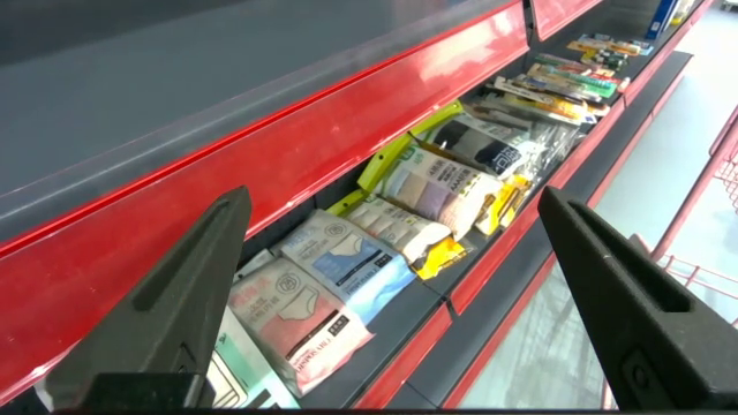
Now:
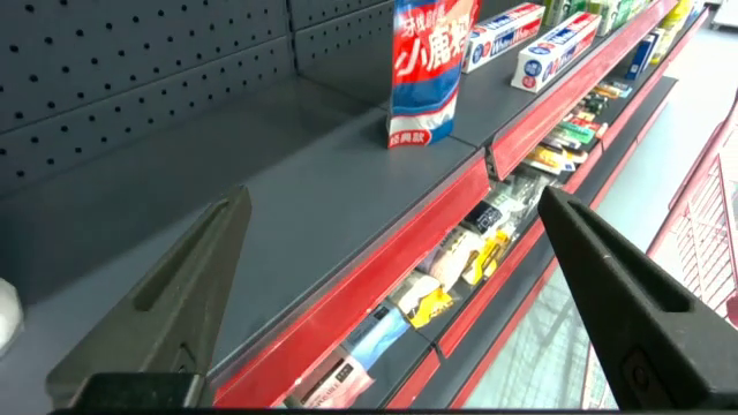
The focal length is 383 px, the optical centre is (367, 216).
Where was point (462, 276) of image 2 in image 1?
[476, 224]
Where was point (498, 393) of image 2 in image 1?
[511, 372]
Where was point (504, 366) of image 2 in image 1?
[517, 341]
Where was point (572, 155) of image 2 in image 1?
[593, 108]
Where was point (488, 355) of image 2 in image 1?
[500, 329]
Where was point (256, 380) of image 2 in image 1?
[173, 206]
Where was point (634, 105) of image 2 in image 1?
[657, 63]
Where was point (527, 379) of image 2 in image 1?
[542, 357]
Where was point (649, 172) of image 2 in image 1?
[665, 147]
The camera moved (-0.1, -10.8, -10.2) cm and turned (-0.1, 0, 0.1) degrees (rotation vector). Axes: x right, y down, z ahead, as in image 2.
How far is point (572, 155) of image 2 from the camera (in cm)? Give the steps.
Same point in image 1: (593, 108)
Lens distortion: small
With the camera's turn undone = (593, 108) rotated by (0.1, 0, -0.1) degrees = (593, 107)
Shift in y = 107 - 155 = -48 px
Pixels from centre = 107 - 216 = -109 px
Depth = (focal length * move down - pixels from centre * move ahead) / shift = (383 * (-10.8) - (-109) * (-10.2)) / (-48) = (-4136.4 - 1111.8) / (-48) = -5248.2 / (-48) = 109.3 cm
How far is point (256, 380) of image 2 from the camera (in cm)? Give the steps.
Same point in image 1: (173, 206)
Lens distortion: small
With the camera's turn undone = (173, 206) rotated by (0.1, 0, -0.1) degrees = (173, 206)
Shift in y = 206 - 380 = -174 px
Pixels from centre = 206 - 216 = -10 px
Depth = (focal length * move down - pixels from centre * move ahead) / shift = (383 * (-10.8) - (-10) * (-10.2)) / (-174) = (-4136.4 - 102) / (-174) = -4238.4 / (-174) = 24.4 cm
